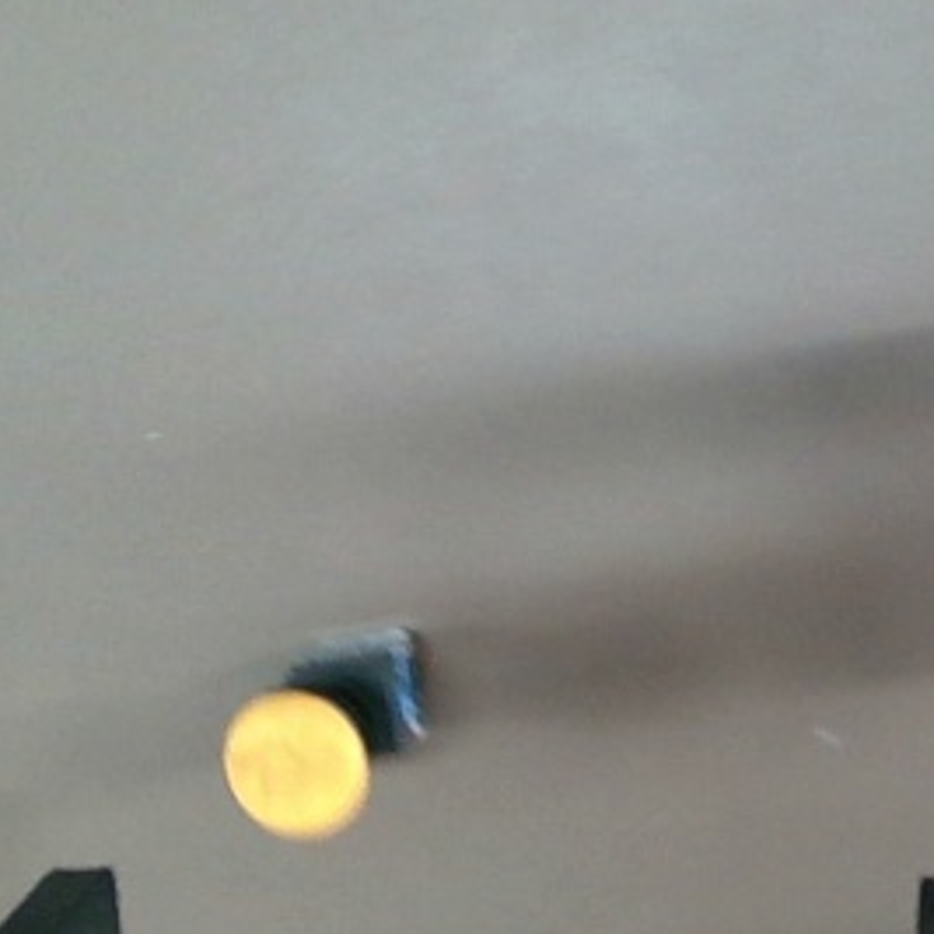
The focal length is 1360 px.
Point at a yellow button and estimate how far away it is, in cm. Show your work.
Pixel: (299, 767)
Edge pixels: (297, 690), (297, 837)
Span in the image = 837 − 690 = 147 px
Actual span ≈ 3.9 cm
Distance = focal length × actual span ÷ span in the image = 1360 × 3.9 ÷ 147 = 36.1 cm
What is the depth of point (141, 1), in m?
0.41
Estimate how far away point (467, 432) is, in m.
0.43
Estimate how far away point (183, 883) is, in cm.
44.9
